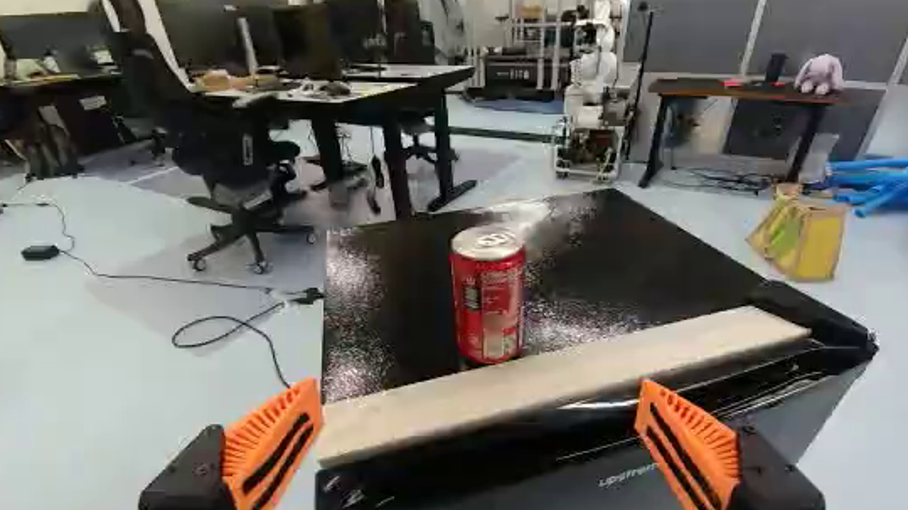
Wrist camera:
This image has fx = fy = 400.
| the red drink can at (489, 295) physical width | 53 mm |
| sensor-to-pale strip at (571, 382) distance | 322 mm |
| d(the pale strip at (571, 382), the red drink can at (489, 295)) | 99 mm |
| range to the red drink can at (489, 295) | 300 mm |
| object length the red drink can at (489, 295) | 115 mm |
